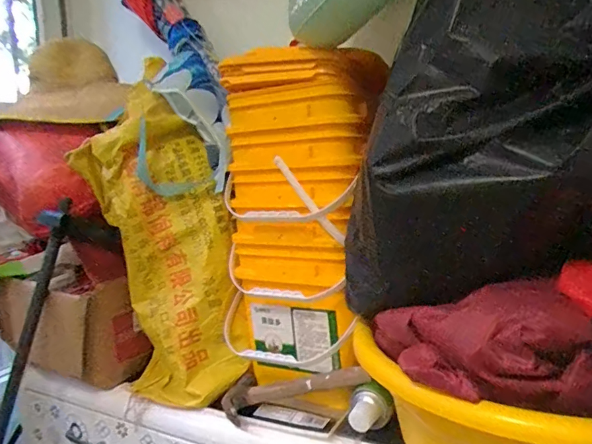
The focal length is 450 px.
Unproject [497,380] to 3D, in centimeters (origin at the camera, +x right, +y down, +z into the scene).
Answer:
(18.6, 14.6, 41.8)

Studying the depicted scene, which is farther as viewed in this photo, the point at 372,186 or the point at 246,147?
the point at 246,147

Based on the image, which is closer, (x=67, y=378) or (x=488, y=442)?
(x=488, y=442)

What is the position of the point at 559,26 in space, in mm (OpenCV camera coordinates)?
(263, -195, 452)

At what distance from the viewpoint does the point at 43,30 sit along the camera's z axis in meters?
1.02

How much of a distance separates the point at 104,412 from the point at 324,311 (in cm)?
48.9

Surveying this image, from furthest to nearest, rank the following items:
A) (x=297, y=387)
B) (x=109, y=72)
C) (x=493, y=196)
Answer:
(x=109, y=72) → (x=297, y=387) → (x=493, y=196)

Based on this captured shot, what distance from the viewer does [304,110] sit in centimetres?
69.8

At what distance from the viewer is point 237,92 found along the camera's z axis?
0.74 m

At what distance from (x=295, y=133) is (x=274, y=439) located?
0.47 m

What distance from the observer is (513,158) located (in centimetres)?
46.4

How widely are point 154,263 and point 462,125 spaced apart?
62.7 cm

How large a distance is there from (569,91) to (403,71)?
0.543ft

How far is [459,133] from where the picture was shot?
46.6cm

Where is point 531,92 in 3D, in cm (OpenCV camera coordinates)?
(23.9, -13.2, 45.9)

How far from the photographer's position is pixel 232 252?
2.667 ft

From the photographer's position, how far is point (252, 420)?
0.72 meters

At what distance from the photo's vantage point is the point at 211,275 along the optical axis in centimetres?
84.0

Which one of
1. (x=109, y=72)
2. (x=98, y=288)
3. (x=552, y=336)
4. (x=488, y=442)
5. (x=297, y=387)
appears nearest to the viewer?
(x=552, y=336)

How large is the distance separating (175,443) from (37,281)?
0.41 metres

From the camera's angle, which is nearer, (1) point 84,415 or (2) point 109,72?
(1) point 84,415

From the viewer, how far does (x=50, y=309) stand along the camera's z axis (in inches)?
32.40

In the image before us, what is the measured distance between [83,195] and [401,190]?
677 mm
